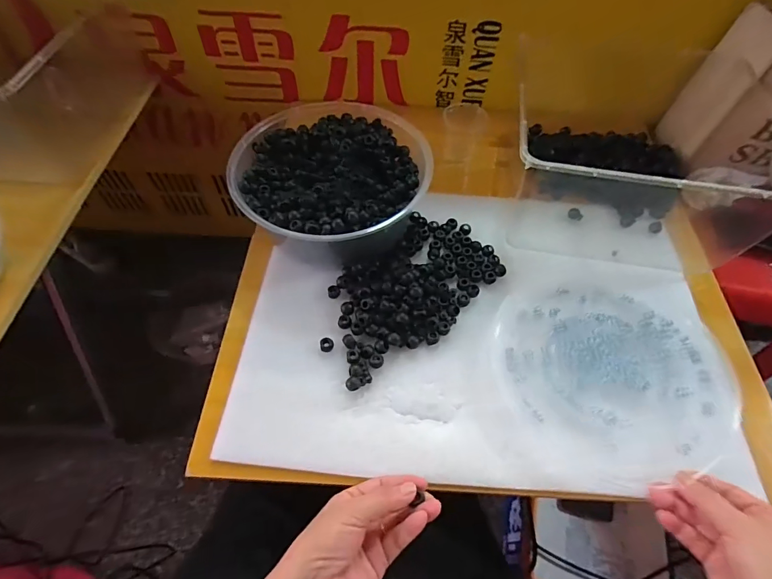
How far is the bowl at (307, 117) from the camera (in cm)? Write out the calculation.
Opposite edges: (225, 177), (432, 177)
Real size ≈ 28.3 cm
Apparent size = 432 - 225 = 207 px
Focal length ≈ 410 px
Depth = focal length · real size / apparent size = 410 · 28.3 / 207 = 56.1 cm
